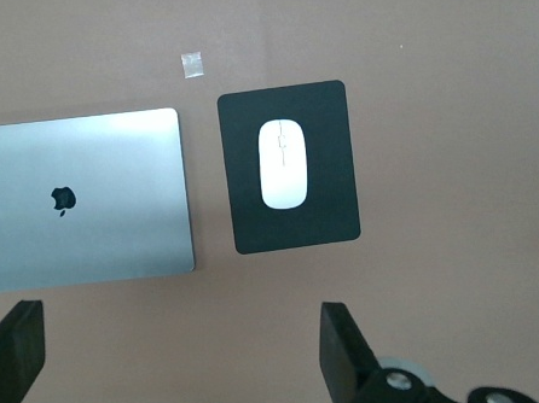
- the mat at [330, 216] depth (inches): 23.8
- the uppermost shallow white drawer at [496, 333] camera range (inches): Uppermost shallow white drawer not visible.
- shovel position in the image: Not in the image.
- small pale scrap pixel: [192, 63]
